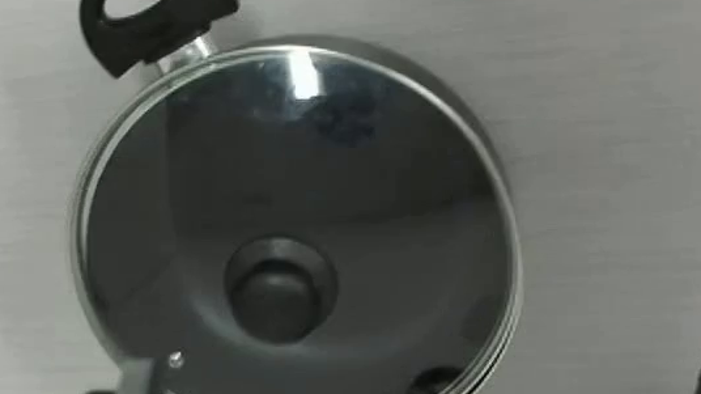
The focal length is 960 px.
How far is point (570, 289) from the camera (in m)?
0.61
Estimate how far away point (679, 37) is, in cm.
53.6
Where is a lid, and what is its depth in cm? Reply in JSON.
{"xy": [298, 242], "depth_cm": 49.6}
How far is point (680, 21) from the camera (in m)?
0.53
